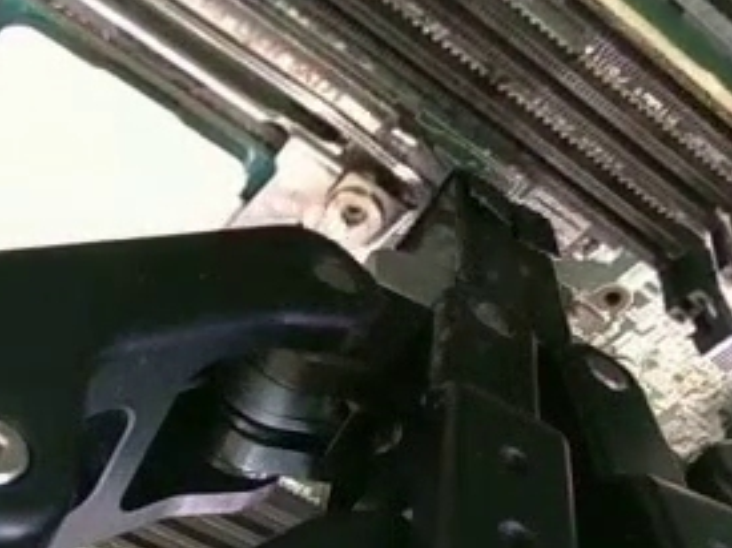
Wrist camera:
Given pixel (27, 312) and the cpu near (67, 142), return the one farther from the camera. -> cpu near (67, 142)
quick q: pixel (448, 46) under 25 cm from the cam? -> Yes
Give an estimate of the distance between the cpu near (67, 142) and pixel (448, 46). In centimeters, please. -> 5.5
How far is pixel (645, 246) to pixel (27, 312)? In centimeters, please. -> 10.1
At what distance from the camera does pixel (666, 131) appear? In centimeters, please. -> 15.0
